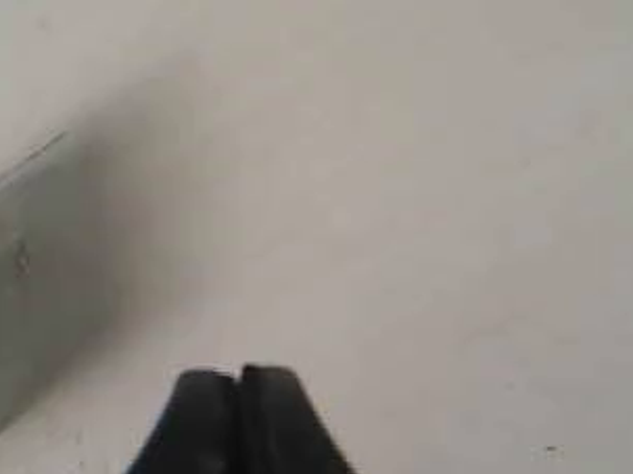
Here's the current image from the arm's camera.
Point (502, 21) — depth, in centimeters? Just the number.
32.1
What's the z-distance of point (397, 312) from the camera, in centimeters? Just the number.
29.1
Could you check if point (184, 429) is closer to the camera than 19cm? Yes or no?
Yes
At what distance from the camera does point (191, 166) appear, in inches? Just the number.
14.4
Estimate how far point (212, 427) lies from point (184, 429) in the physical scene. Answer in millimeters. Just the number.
3
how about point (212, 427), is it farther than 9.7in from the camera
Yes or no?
No
